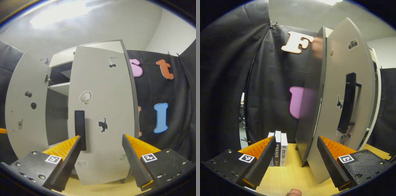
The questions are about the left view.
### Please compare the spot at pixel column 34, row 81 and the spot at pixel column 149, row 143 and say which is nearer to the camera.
the spot at pixel column 34, row 81

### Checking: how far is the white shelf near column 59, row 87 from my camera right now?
20.3 inches

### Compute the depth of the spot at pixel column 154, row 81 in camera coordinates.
26.7 inches

